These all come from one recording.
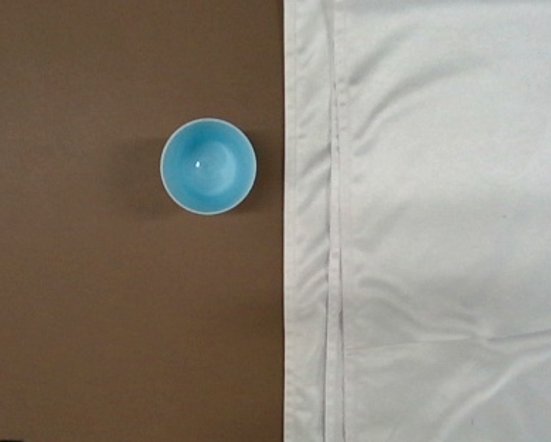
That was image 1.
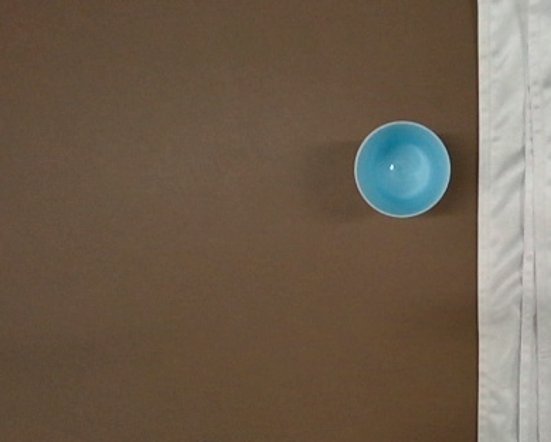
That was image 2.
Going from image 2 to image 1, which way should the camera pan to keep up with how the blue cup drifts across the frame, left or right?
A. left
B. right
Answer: A.
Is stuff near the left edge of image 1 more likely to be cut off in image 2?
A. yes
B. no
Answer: B.
